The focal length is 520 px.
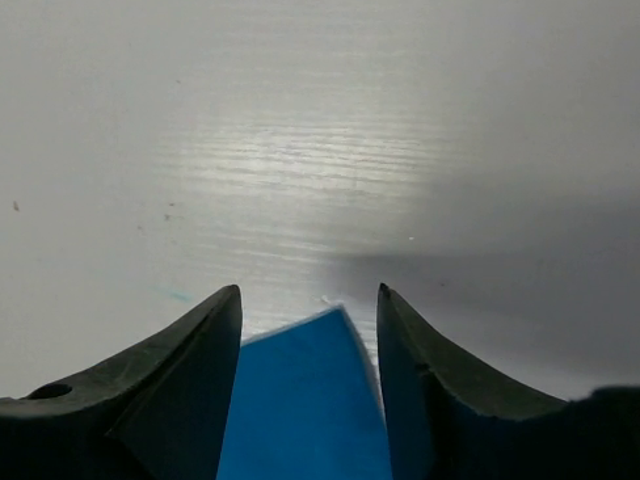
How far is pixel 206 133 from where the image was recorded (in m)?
0.185

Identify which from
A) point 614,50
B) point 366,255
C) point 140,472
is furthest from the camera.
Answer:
point 366,255

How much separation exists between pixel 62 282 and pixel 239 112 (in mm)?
115

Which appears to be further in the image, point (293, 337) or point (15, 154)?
point (15, 154)

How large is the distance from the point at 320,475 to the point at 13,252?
0.167m

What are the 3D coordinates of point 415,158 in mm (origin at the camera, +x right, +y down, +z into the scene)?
(29, -25, 159)

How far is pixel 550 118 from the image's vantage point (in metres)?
0.143

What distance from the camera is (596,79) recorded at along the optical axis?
0.137 metres

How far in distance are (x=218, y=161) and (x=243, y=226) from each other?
0.025m

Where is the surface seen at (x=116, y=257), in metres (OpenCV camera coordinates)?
(-0.083, 0.007, 0.211)

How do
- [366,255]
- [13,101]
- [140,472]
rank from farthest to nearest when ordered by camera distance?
[13,101] > [366,255] > [140,472]

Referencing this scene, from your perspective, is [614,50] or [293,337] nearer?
[614,50]

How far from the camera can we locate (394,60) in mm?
156

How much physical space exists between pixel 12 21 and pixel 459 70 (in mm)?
181

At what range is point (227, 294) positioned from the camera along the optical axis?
13.9 centimetres

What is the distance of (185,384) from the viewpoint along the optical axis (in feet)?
0.305

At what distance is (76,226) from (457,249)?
0.509ft

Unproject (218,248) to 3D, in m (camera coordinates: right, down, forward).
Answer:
(-0.038, 0.003, 0.192)

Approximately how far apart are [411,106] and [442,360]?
9.0cm

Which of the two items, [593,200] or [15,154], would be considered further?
[15,154]

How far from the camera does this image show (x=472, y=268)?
159mm

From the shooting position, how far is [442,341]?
10.3 cm

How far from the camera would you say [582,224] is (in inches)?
5.71
